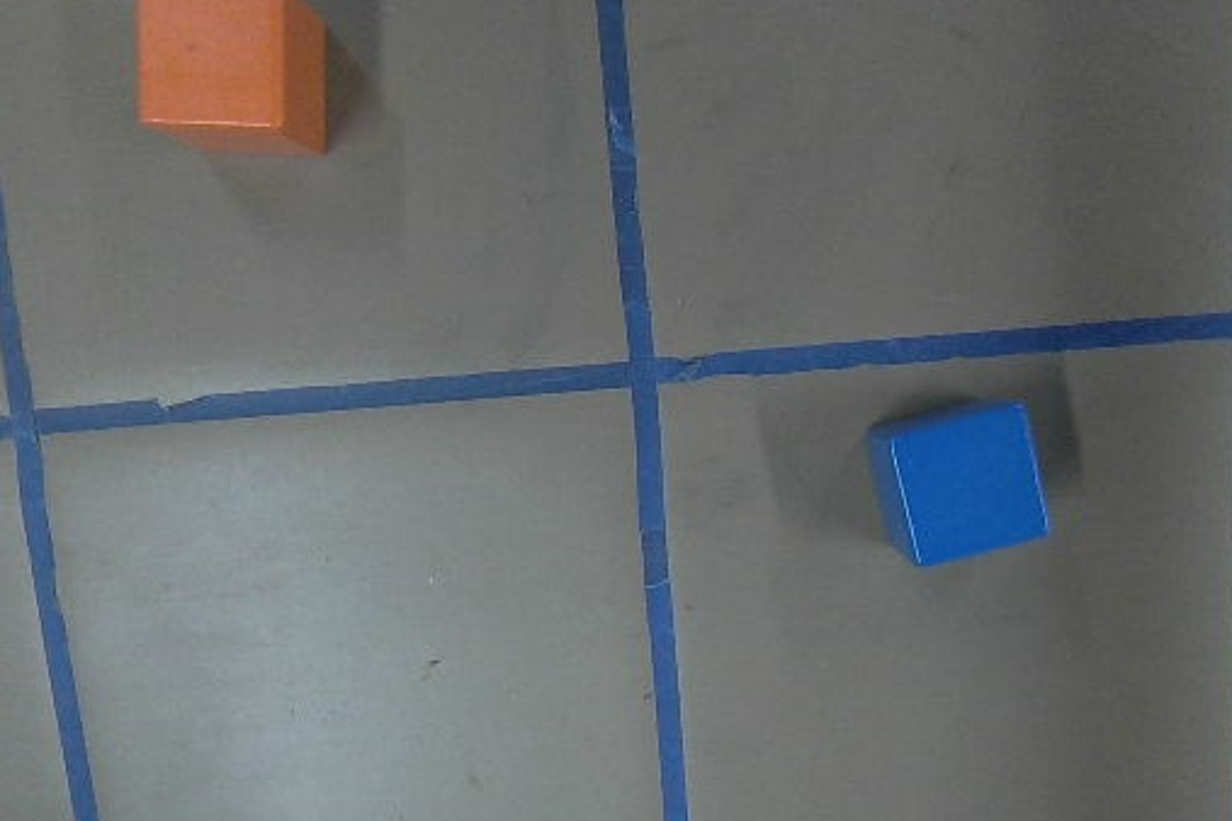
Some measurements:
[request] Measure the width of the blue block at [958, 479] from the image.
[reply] Roughly 5.5 cm.
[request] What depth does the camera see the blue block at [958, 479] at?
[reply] Roughly 39.6 cm.
